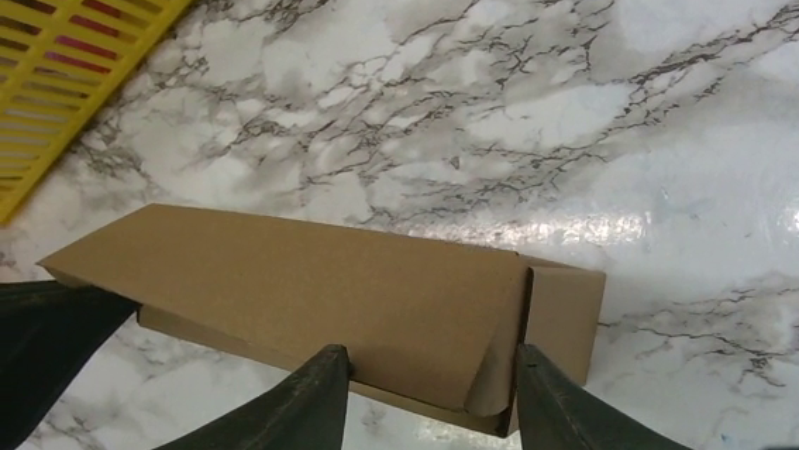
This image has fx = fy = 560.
- The yellow basket near 86,9, left or right of the fingertips, and how much in cm? Answer in JSON. Count right as positive.
- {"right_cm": -20.5}
- What's the forward offset of the yellow basket near 86,9 from the fingertips along the tool axis in cm? Answer in JSON.
- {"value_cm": 24.6}
- What's the camera's distance to the cardboard near 430,318 in cm? Answer in JSON.
- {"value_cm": 15.5}
